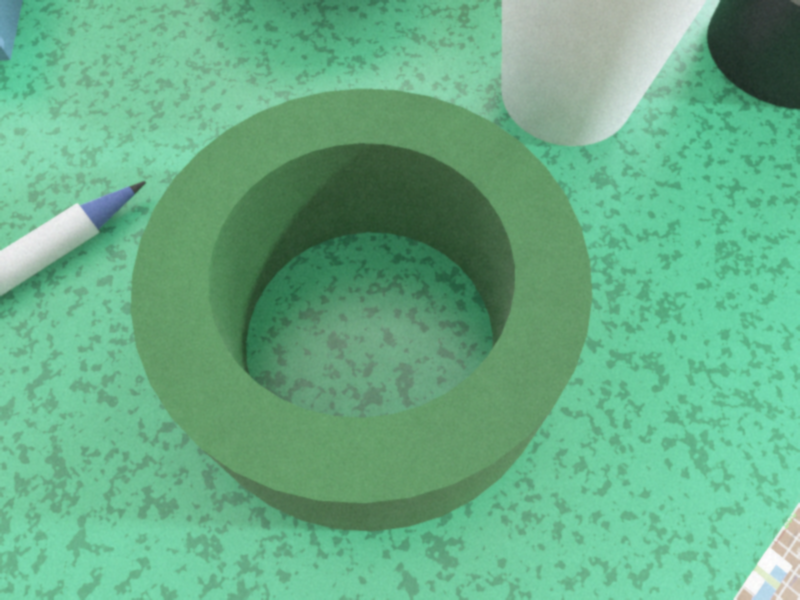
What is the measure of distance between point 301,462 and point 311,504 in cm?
1.2

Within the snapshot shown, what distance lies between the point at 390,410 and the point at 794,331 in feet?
0.42

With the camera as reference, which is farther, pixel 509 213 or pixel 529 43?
pixel 529 43

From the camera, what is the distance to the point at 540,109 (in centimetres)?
23.9

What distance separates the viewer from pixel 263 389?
0.17 metres

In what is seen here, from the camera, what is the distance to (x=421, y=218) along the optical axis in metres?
0.22

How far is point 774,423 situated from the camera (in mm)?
211

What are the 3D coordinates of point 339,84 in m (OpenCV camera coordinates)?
(-0.022, -0.079, 0.265)

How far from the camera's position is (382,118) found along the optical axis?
0.20 m

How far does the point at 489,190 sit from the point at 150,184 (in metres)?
0.12

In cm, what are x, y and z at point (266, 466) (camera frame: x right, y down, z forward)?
(-2.9, 3.7, 15.8)

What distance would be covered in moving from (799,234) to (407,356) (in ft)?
0.45

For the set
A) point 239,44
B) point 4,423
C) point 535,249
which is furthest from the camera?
point 239,44

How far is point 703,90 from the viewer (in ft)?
0.86

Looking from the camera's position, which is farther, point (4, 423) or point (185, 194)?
point (4, 423)

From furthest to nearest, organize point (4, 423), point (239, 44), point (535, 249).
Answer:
point (239, 44), point (4, 423), point (535, 249)

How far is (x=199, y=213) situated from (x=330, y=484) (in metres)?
0.08

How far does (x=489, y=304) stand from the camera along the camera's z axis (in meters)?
0.22

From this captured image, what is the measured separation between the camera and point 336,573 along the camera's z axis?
0.19 meters

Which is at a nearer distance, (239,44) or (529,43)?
(529,43)

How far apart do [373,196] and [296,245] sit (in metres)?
0.03

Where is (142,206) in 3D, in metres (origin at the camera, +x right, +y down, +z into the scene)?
(-0.087, -0.032, 0.243)

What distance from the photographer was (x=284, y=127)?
7.75 inches
